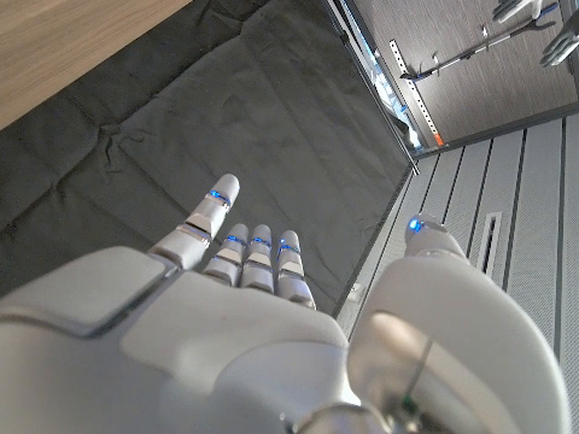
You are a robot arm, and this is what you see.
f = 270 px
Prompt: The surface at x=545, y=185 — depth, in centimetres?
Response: Approximately 129.4 cm.

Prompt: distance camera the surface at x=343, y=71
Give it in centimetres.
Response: Approximately 93.4 cm.

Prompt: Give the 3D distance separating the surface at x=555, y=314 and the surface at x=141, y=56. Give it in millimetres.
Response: Approximately 1559 mm.

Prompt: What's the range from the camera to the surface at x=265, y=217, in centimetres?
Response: Approximately 75.4 cm.

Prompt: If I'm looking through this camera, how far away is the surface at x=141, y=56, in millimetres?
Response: Approximately 568 mm.

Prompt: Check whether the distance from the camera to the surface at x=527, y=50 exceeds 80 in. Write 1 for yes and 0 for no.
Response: 0

